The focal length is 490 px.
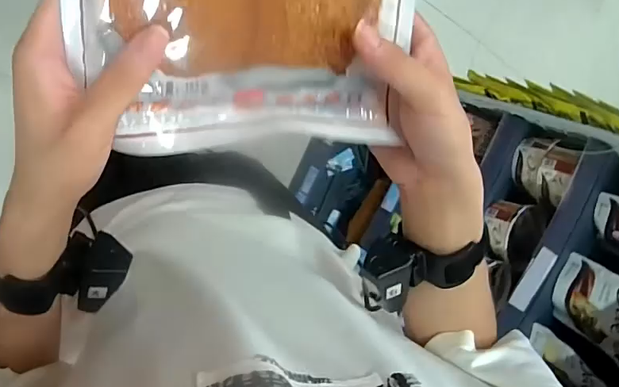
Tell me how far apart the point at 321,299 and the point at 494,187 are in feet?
2.60

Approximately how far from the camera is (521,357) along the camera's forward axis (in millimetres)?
360

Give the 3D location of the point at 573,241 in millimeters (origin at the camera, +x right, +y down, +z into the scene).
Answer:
(471, 85, 772)

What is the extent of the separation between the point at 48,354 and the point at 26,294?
0.267 ft

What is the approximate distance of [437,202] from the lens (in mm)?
320

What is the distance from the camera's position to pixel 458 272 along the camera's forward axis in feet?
1.16

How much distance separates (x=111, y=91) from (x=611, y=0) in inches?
101.17

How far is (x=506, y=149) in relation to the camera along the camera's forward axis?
971mm

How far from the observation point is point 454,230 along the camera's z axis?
0.34m

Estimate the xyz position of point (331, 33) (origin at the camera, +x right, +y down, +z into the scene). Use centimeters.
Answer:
(1.3, -8.5, 25.2)

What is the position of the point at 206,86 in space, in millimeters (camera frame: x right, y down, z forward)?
(-53, -56, 245)

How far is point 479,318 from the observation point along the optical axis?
0.40 meters

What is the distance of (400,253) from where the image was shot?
35.4 cm

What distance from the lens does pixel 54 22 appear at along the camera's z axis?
0.20 metres

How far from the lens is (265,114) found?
269 millimetres

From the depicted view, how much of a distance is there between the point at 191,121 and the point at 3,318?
0.627 feet
